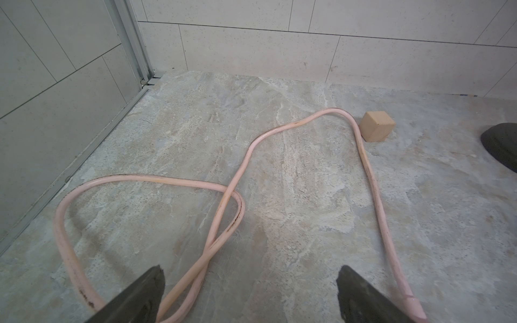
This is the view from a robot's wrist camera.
**Question:** Given the wrist camera frame, should the end effector be moved up or down to point directly at the wooden cube located at (x=377, y=125)?
**Answer:** up

**Question:** The wooden cube located at (x=377, y=125), left or right of the fingertips, and how much? In m, please.
**Answer:** right 0.170

**Question:** If the gripper moves 0.3 m in the direction it points, is it still short of the wooden cube located at (x=377, y=125), or not?
**Answer:** nope

